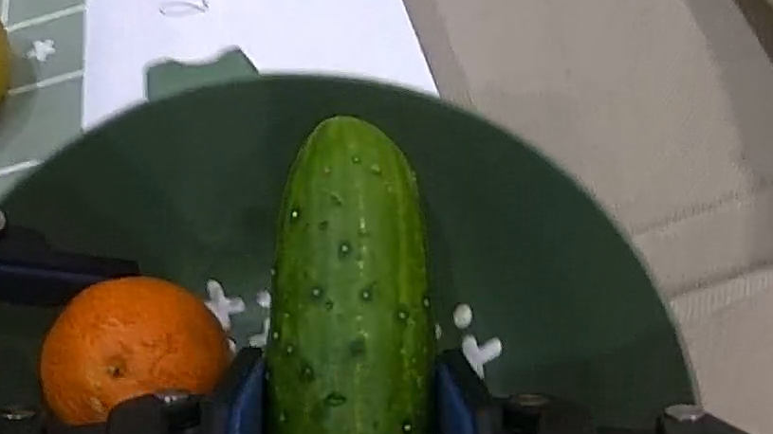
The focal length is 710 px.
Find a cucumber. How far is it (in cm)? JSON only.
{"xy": [350, 429], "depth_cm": 11.7}
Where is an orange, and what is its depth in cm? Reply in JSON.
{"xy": [128, 335], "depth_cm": 14.9}
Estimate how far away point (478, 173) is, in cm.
18.8
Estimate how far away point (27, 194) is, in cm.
18.0
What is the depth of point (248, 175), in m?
0.209
